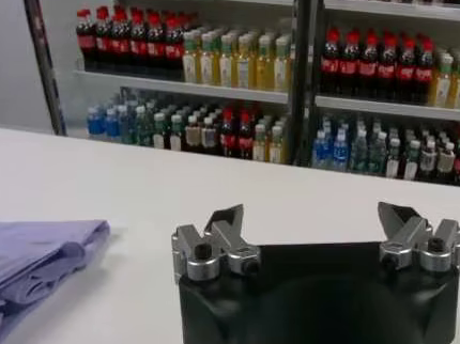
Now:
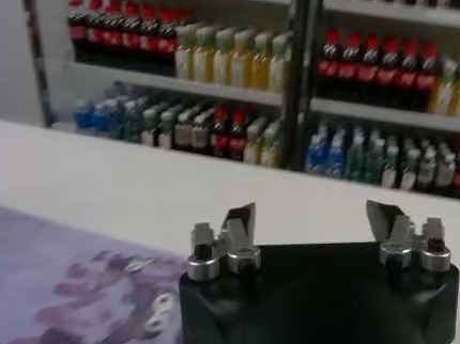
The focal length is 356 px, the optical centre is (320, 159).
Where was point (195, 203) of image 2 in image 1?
[233, 198]
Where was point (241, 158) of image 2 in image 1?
[249, 156]
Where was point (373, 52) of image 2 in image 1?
[373, 48]
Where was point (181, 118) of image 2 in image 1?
[190, 119]
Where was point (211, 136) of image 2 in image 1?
[220, 136]
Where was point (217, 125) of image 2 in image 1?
[226, 125]
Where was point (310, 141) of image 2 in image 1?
[316, 136]
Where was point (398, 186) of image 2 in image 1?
[401, 176]
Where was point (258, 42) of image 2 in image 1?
[262, 43]
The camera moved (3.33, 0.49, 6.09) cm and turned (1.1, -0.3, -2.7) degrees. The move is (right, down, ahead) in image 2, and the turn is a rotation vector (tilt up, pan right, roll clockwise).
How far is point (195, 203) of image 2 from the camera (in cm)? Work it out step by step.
Same point in image 1: (233, 198)
Lens distortion: small
Without the rotation = (233, 198) rotated by (-1.1, 0.3, 2.7) degrees = (233, 201)
Disparity in x = 233 − 195 = 38 px
Pixels from centre = 233 − 320 = -87 px
Depth = (focal length × move right − pixels from centre × move ahead) / disparity = (356 × 3.33 − (-87) × 6.09) / 38 = (1185.48 − (-529.83)) / 38 = 1715.31 / 38 = 45.1 cm
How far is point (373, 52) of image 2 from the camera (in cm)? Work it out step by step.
Same point in image 1: (373, 48)
Lens distortion: small
Without the rotation = (373, 48) rotated by (-1.1, 0.3, 2.7) degrees = (380, 58)
Disparity in x = 380 − 373 = 7 px, too small to triangulate
Estimated depth ≈ 127.5 cm
